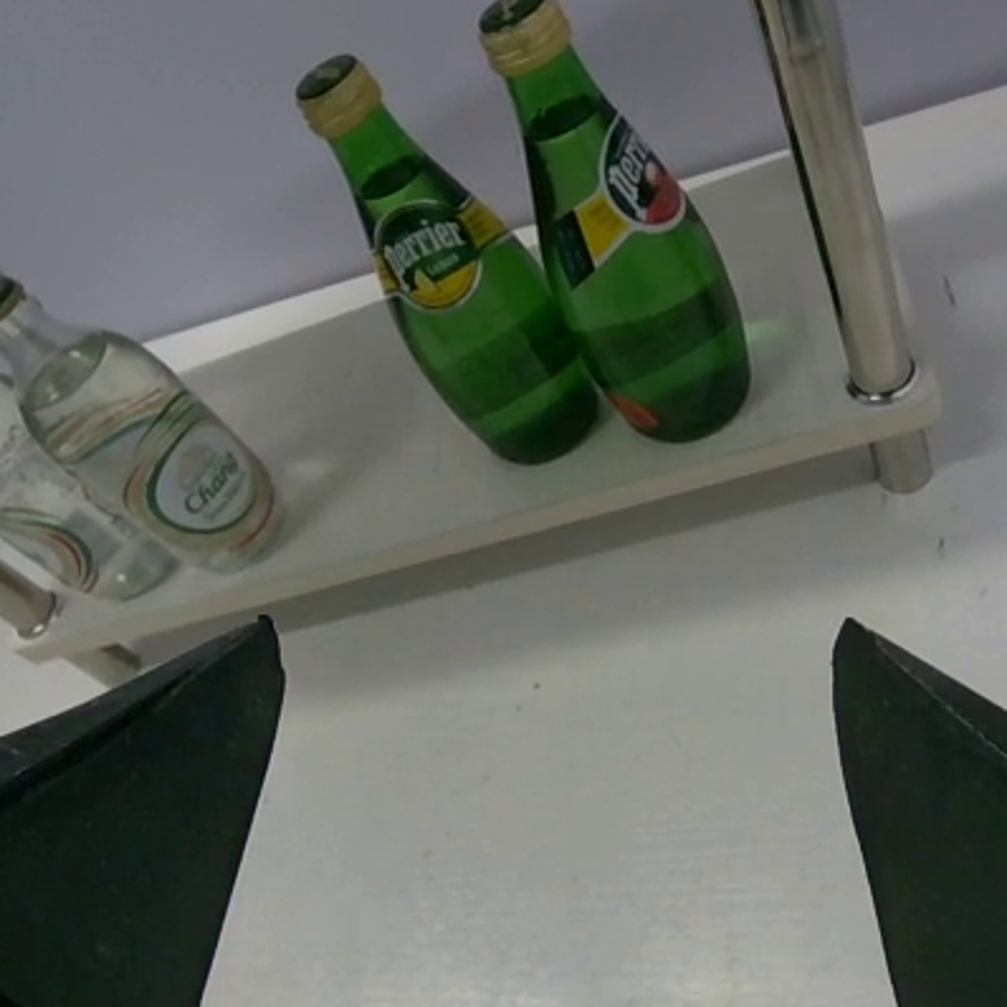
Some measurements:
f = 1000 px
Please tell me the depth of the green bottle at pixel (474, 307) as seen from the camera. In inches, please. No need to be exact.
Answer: around 15 in
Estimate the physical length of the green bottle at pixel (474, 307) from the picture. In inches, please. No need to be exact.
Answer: around 7 in
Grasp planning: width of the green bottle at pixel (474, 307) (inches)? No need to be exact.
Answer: around 2 in
